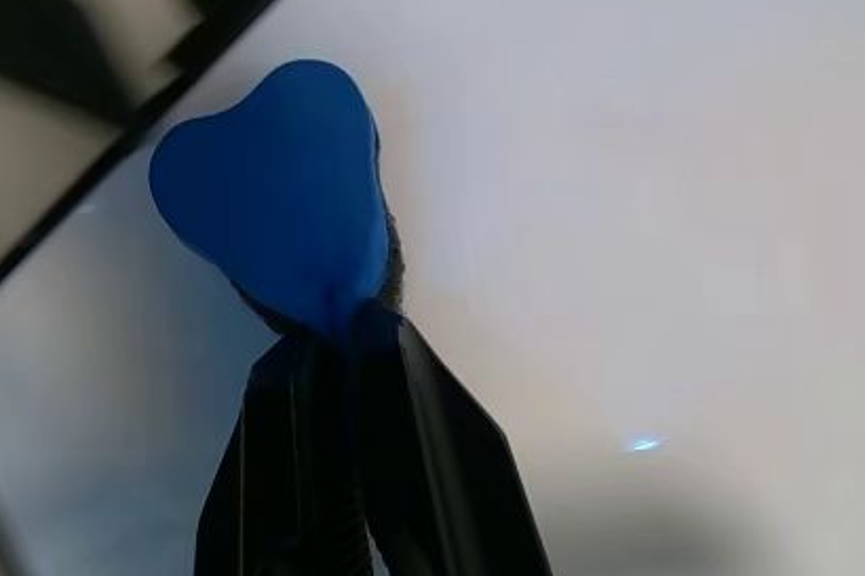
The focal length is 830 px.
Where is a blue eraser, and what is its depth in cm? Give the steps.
Position in the image: (271, 186)
Endpoints: (207, 259), (378, 162)
Size in the image = √((378 − 207)² + (259 − 162)²) = 197 px
Physical size ≈ 3.1 cm
Distance from the camera = focal length × physical size / size in the image = 830 × 3.1 / 197 = 13.1 cm
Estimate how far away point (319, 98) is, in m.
0.131
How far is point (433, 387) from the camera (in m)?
0.102
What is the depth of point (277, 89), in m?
0.133
